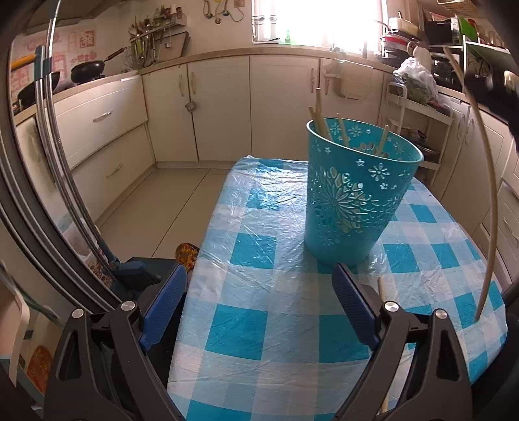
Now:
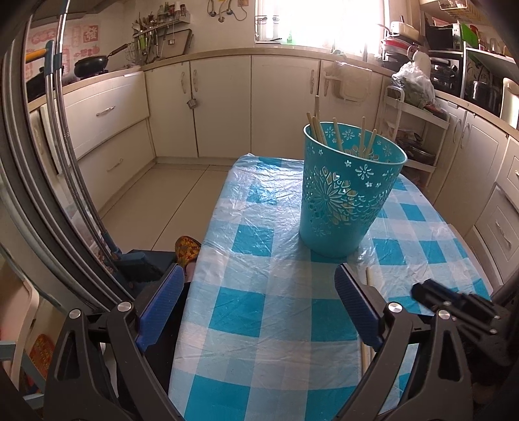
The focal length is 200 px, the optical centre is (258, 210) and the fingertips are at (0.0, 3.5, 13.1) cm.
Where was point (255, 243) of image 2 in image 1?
[256, 254]
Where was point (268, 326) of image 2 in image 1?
[270, 347]
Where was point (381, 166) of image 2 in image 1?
[398, 165]
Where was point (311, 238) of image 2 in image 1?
[318, 247]
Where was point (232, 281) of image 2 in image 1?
[230, 298]
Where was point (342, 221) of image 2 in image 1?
[353, 229]
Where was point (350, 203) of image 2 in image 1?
[362, 208]
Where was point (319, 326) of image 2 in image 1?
[328, 346]
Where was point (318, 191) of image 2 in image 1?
[325, 195]
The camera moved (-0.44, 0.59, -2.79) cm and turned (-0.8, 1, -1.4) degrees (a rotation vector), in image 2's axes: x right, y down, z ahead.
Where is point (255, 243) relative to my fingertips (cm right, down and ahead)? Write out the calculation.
Same point in image 1: (256, 254)
Lens distortion: small
Corrected for the turn = (256, 254) rotated by (0.8, -1, 1.4) degrees = (251, 251)
Shift in y = 251 - 243 = 8 px, too small to triangulate
Depth by eye ≈ 28.4 cm
Right of the camera = (x - centre x) · depth / focal length = (255 - 258) · 28.4 / 200 = -0.4 cm
Down from the camera = (y - centre y) · depth / focal length = (243 - 210) · 28.4 / 200 = 4.7 cm
Offset = (right, down, depth) - fingertips = (-0.4, 4.7, 28.4) - (0.0, 3.5, 13.1) = (-0.4, 1.2, 15.3) cm
Would closing now pinch that exact spot? no
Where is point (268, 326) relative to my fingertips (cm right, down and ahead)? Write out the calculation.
Same point in image 1: (270, 347)
Lens distortion: too large to triangulate
Depth by eye ≈ 19.0 cm
Right of the camera ≈ 1.1 cm
Down from the camera ≈ 12.6 cm
Offset = (right, down, depth) - fingertips = (1.1, 12.6, 19.0) - (0.0, 3.5, 13.1) = (1.1, 9.1, 5.9) cm
Would closing now pinch that exact spot? no
